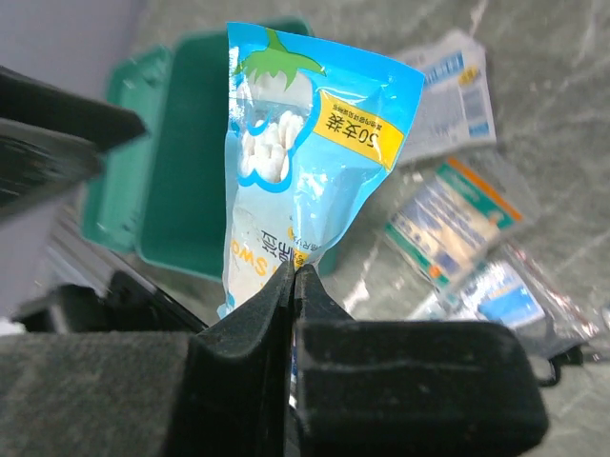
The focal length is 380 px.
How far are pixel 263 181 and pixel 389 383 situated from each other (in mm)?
122

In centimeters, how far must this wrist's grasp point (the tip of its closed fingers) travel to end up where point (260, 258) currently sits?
1.9

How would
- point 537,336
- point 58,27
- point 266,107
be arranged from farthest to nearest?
point 58,27 > point 537,336 > point 266,107

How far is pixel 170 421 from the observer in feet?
0.096

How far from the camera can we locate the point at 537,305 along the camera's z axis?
0.294 meters

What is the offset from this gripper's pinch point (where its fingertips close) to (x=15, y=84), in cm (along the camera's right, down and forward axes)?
(-14.1, -8.5, 3.0)

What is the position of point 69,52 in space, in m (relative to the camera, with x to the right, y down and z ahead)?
(-0.358, -0.255, 0.546)

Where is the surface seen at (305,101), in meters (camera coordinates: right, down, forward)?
(-0.002, -0.043, 0.131)

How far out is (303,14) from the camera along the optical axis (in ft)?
1.441

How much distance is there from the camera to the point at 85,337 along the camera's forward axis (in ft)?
0.110

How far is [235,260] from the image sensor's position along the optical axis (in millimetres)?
168

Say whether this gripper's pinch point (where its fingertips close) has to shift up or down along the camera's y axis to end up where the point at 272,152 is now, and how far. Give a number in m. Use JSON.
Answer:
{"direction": "up", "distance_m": 0.044}

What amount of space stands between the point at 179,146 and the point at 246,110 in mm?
262

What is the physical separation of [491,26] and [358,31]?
133 millimetres

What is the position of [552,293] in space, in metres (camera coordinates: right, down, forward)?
(0.191, 0.054, 0.295)

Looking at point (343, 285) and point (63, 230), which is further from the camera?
point (63, 230)

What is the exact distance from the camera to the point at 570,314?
0.947 feet

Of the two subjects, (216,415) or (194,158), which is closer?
(216,415)

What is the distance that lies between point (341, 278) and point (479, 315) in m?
0.134

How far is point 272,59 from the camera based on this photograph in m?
0.139

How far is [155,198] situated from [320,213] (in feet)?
0.918

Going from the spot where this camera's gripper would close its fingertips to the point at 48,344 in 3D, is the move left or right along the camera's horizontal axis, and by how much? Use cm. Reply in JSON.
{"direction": "left", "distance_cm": 2.0}

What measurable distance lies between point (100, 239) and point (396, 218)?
44.0 centimetres

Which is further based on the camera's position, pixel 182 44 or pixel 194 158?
pixel 194 158

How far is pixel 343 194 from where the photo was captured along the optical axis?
125 millimetres

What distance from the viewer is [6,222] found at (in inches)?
5.08

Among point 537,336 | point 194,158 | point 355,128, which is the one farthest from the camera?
point 194,158
